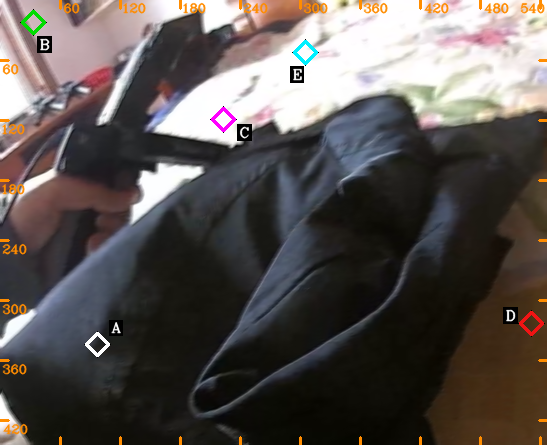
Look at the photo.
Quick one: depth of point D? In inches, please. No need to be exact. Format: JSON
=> {"estimate_in": 6}
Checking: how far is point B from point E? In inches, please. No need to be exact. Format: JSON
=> {"estimate_in": 62}
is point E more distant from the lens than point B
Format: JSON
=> {"estimate": false}
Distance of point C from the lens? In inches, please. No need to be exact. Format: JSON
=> {"estimate_in": 33}
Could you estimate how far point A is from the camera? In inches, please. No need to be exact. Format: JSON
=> {"estimate_in": 6}
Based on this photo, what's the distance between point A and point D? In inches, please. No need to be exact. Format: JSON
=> {"estimate_in": 8}
